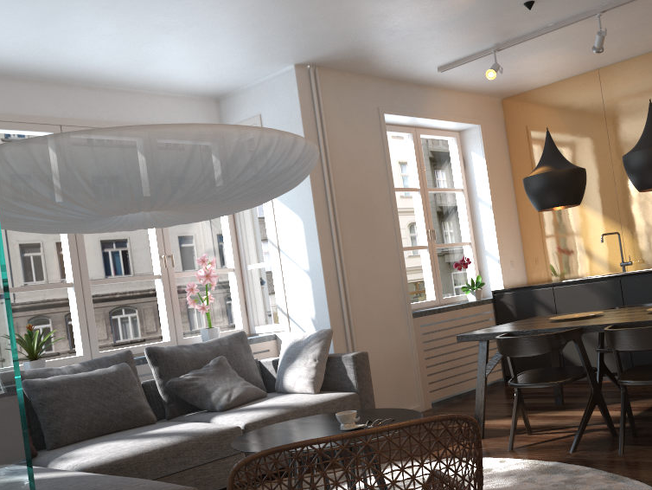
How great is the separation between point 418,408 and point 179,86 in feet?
10.4

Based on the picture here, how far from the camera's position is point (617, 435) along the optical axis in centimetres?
434

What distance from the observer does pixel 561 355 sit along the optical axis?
664 cm

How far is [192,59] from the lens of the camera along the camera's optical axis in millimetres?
5382

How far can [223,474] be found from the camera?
4.12 m

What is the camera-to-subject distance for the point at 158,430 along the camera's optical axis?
4261 mm

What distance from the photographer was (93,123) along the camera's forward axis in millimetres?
5621

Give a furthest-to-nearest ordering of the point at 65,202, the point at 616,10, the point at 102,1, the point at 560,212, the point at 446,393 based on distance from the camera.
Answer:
the point at 560,212 → the point at 446,393 → the point at 616,10 → the point at 102,1 → the point at 65,202

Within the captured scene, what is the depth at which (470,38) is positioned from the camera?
568 centimetres

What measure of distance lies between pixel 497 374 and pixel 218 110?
345 cm

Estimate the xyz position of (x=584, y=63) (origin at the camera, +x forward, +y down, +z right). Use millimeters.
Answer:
(6790, -1619, 2308)

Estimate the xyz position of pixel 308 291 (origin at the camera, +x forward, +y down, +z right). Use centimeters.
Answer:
(580, 35, -13)

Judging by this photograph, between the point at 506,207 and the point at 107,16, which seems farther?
the point at 506,207

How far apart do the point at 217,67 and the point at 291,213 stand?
1.19 m

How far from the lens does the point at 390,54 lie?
584cm

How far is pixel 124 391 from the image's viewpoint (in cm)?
457

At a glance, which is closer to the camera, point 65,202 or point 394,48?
point 65,202

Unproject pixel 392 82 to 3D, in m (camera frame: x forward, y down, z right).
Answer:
(6.56, -1.38, 0.57)

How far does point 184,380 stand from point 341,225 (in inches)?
69.0

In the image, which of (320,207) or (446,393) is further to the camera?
(446,393)

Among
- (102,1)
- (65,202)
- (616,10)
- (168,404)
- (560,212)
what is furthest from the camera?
(560,212)

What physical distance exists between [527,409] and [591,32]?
9.66 feet

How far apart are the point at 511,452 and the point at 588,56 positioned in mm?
3800
